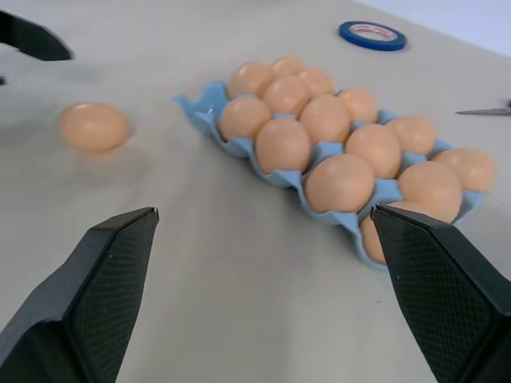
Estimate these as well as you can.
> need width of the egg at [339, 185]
That'd be about 4.6 centimeters.
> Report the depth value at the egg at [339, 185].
I'd estimate 20.2 centimeters.
